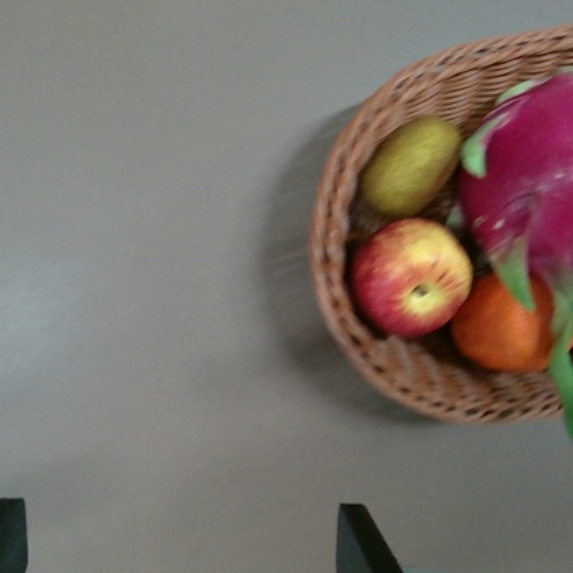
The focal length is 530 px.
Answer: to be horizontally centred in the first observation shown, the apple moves left.
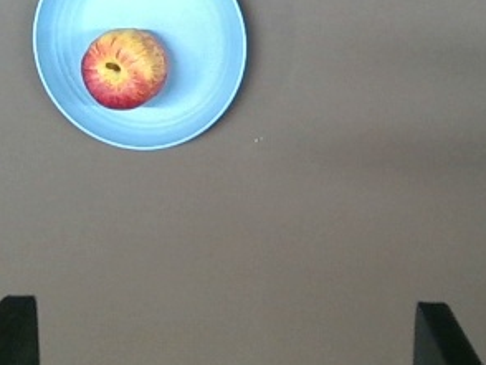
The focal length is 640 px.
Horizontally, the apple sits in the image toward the left.
